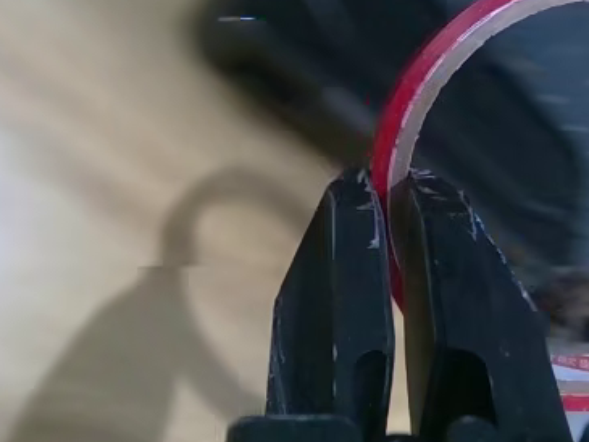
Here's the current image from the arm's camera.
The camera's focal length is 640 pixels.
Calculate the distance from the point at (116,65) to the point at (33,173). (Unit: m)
0.043 meters.
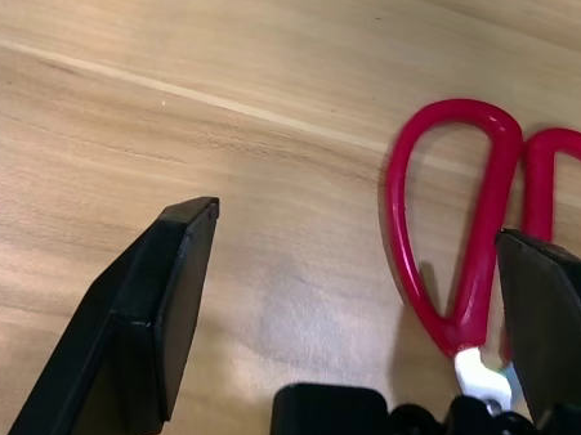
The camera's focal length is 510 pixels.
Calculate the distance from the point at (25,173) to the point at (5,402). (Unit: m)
0.062 meters.
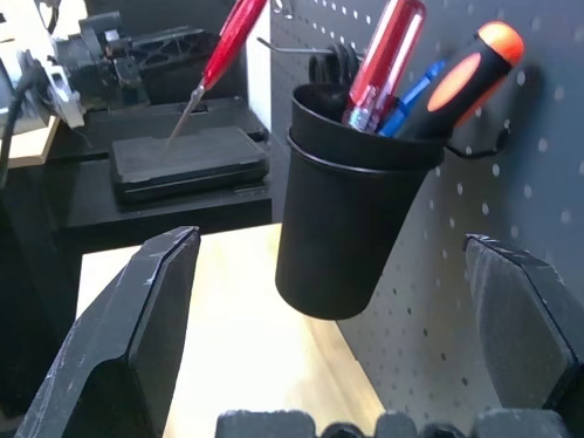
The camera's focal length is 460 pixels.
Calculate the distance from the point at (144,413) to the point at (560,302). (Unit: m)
0.082 meters.
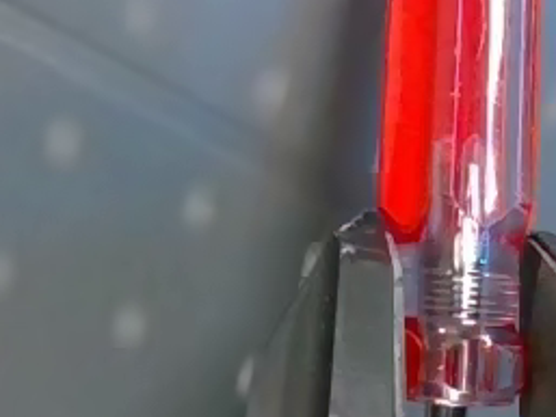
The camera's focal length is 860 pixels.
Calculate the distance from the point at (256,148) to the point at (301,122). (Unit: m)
0.009 meters.
